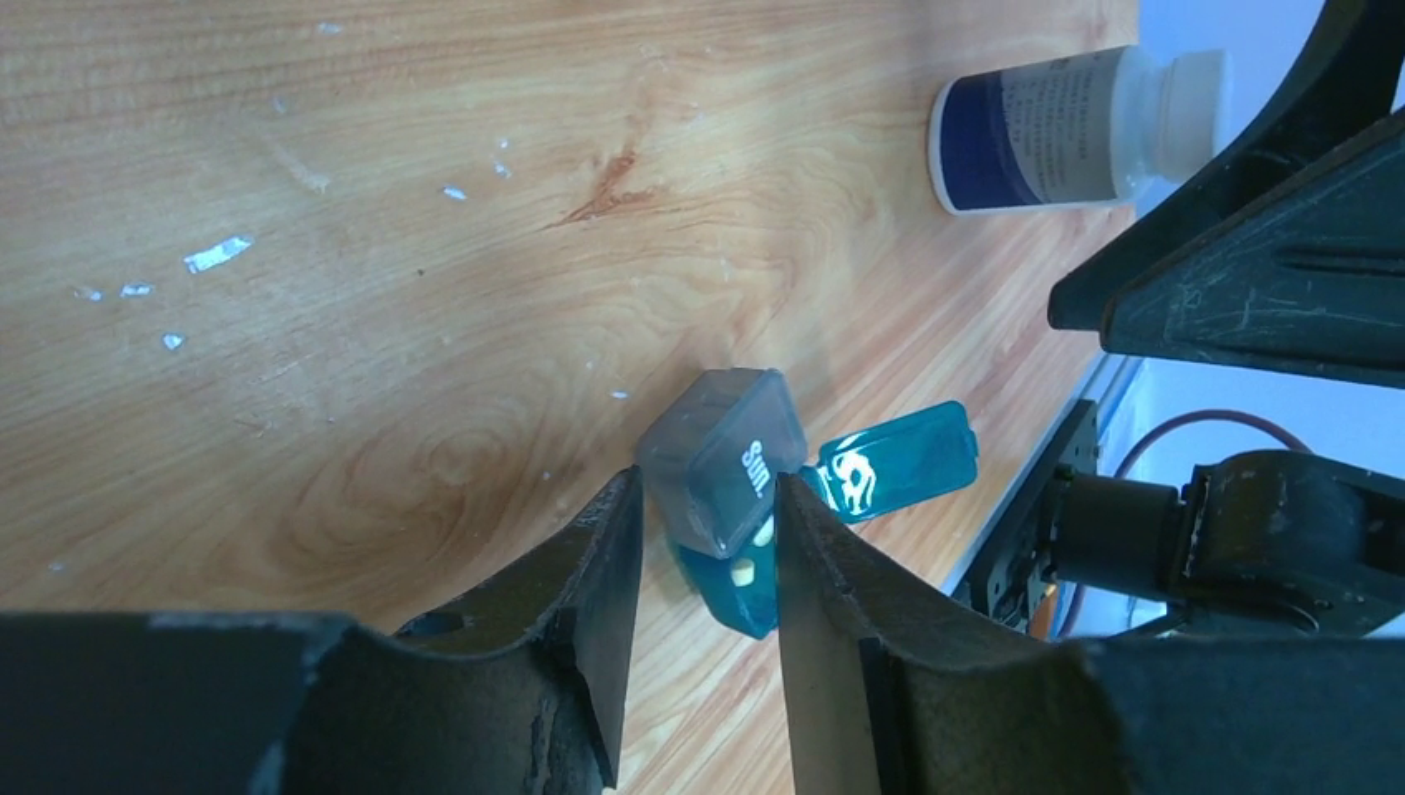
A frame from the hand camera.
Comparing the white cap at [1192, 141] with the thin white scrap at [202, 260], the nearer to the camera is the thin white scrap.
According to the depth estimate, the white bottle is 23.2 centimetres from the camera.
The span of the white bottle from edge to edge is 4.8 centimetres.
